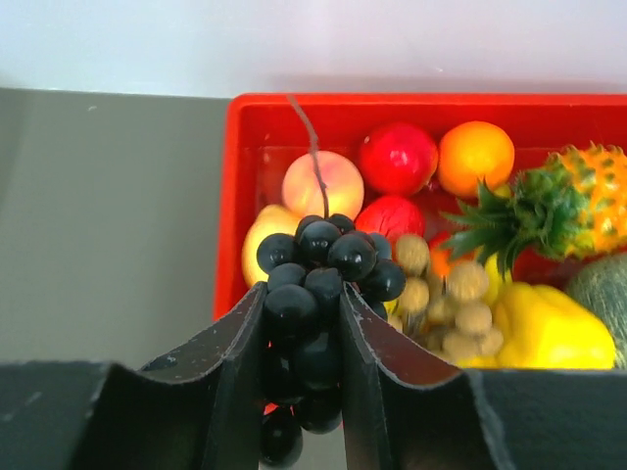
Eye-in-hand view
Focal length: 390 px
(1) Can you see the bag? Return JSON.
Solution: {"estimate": false}
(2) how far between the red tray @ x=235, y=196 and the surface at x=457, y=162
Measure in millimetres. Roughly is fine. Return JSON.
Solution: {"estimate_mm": 212}
